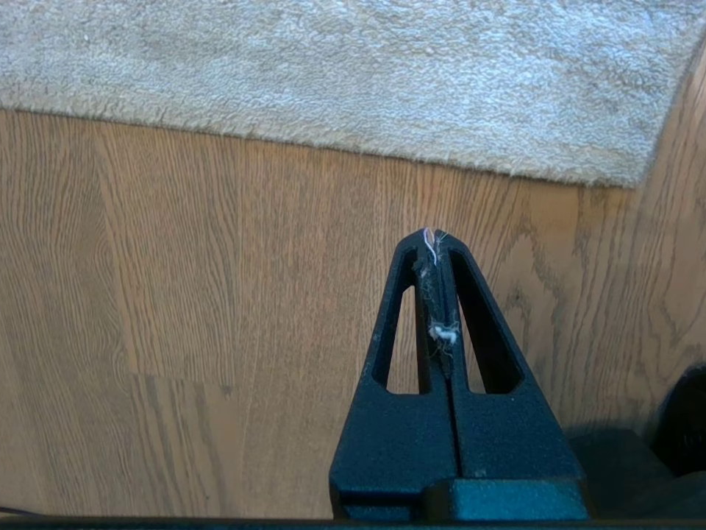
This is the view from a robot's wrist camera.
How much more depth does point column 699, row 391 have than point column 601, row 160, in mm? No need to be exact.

Just about 63 millimetres.

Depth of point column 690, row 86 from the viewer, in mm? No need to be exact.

Point column 690, row 86 sits about 377 millimetres away.

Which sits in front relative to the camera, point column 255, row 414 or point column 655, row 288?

I'd say point column 655, row 288.

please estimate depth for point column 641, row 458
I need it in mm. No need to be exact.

That's 454 millimetres.

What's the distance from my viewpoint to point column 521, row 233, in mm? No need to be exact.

Close to 447 millimetres.

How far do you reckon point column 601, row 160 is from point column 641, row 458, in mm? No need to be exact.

Best guess: 302 millimetres.

